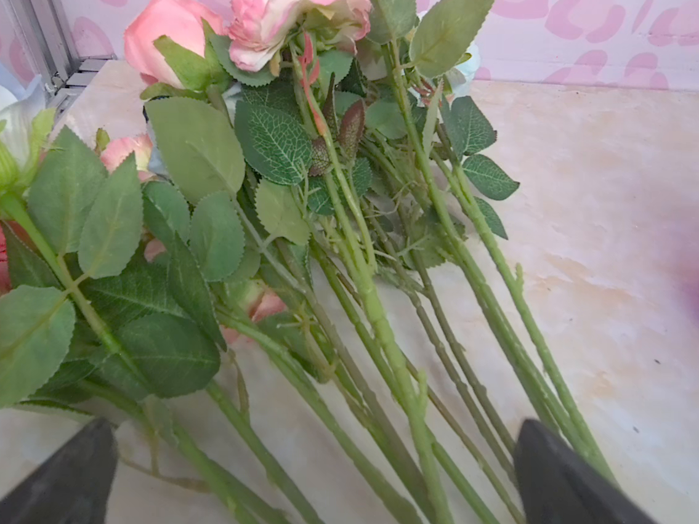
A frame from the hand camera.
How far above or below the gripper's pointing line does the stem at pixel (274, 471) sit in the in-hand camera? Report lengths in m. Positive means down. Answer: +0.072
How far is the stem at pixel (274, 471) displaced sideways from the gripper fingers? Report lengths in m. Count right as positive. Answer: -0.015
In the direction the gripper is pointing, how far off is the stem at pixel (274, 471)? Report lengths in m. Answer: 0.038
